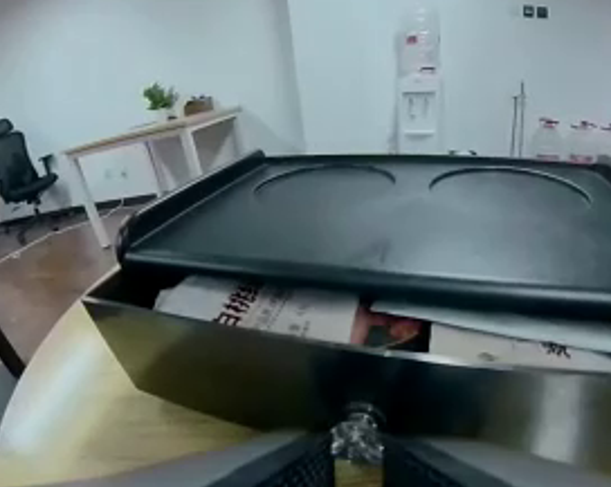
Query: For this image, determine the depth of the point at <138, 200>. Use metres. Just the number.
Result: 3.27
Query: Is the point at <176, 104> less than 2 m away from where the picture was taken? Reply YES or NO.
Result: NO
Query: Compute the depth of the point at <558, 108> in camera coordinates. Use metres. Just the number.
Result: 2.19
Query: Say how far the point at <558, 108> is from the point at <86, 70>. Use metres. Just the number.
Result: 4.11
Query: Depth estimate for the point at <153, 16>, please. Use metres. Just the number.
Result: 2.50
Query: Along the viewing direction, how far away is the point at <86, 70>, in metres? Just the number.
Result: 2.78
